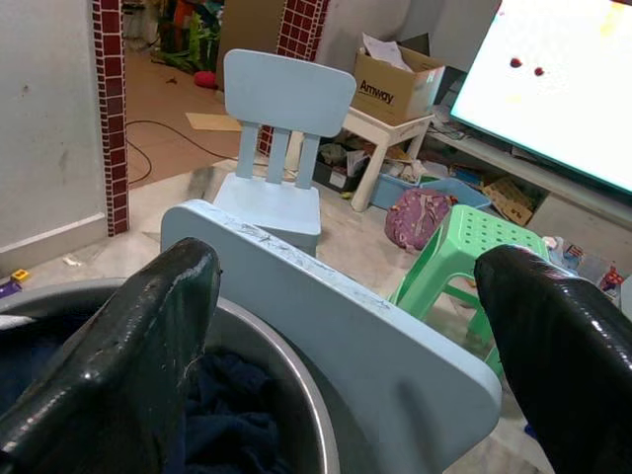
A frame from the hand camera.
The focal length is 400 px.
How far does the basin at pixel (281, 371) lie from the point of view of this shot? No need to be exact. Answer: about 35 centimetres
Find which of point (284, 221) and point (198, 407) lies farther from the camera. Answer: point (284, 221)
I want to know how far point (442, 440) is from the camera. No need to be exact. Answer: about 34 centimetres
